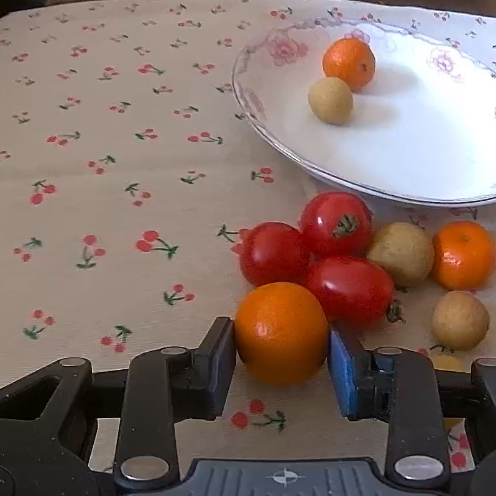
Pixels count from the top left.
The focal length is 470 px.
- Sweeping sideways from the photo's centre, which direction gets you to the brown fruit at 331,100 before you hit the edge, right or left?
= right
- With a dark bar growing down from the image's top, would the brown fruit at 331,100 stay uncovered longer than the tomato at 350,291?
= no
- A person stands in front of the camera, facing it. Which of their hands, left or right, is farther from the brown fruit at 331,100?
= right
